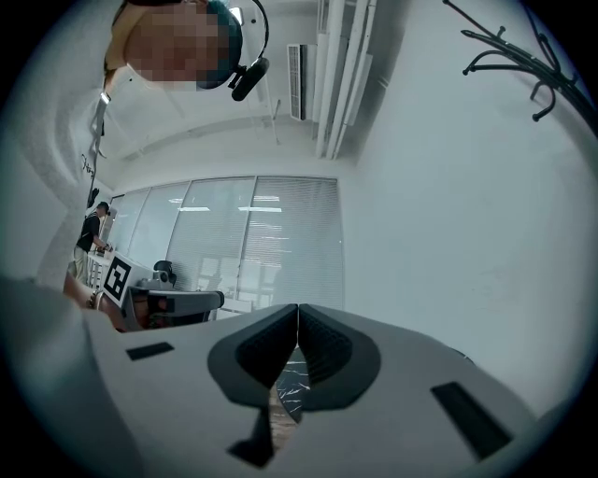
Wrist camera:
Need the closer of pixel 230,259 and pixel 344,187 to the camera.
Pixel 230,259.
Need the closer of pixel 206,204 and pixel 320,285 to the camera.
Pixel 320,285.
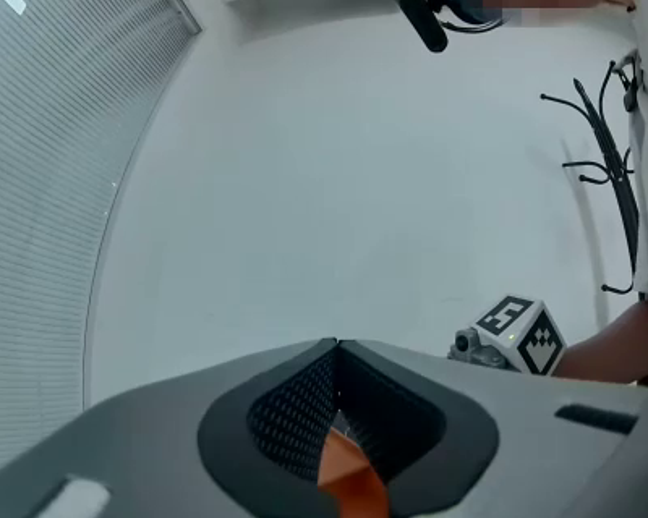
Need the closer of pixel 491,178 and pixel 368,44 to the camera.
Pixel 491,178.
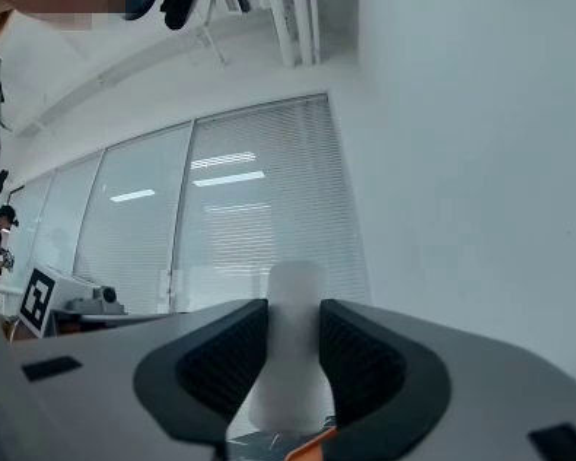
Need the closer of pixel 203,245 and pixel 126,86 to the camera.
Pixel 203,245.
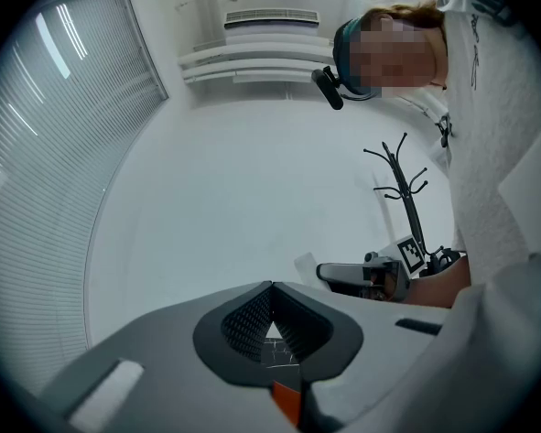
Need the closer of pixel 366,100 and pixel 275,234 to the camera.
Pixel 275,234.
